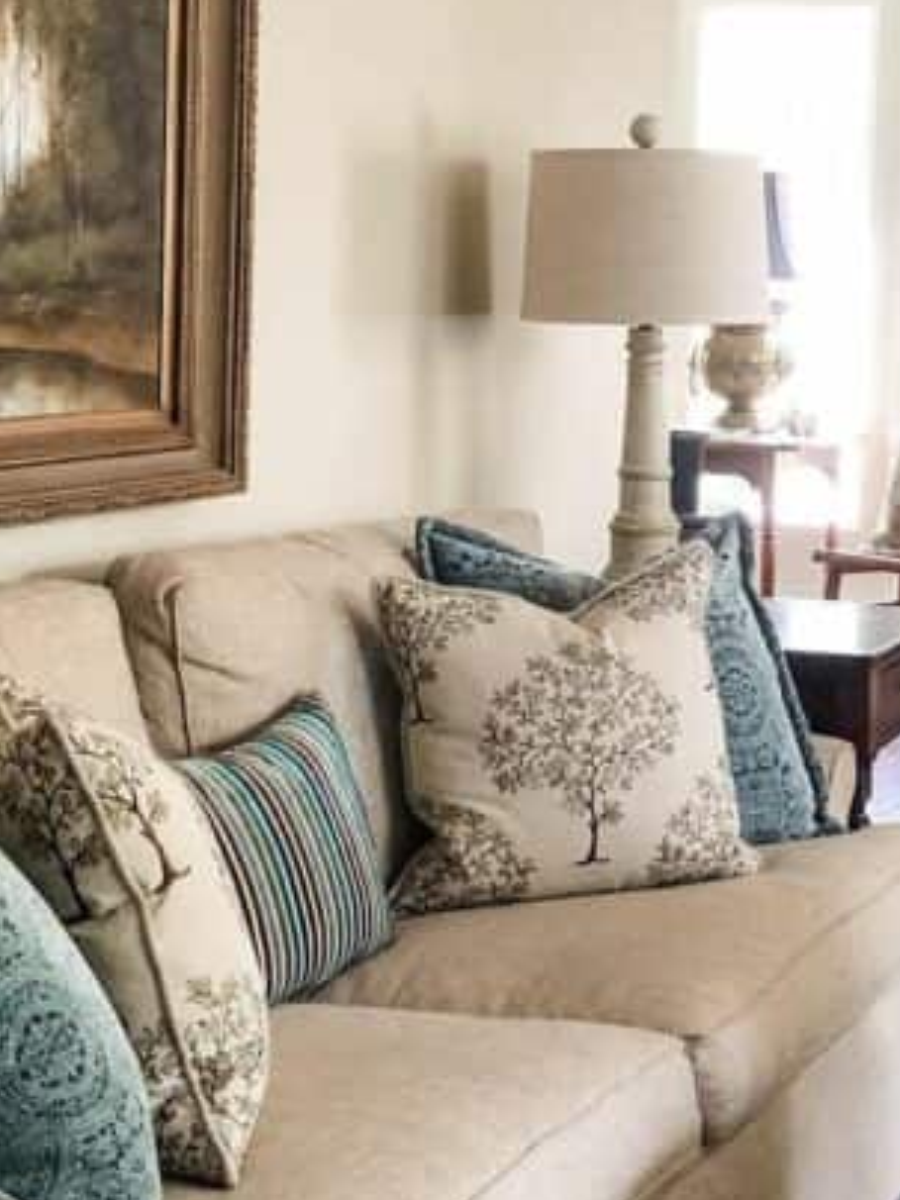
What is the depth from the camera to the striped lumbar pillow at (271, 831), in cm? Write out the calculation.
Opposite edges: (249, 730), (345, 975)
Actual span across the line of sight ≈ 28.9 cm
Span in pixels = √((345 - 249)² + (975 - 730)²) = 263 px
Focal length ≈ 2490 px
Depth = focal length × actual span / span in pixels = 2490 × 28.9 / 263 = 273.6 cm
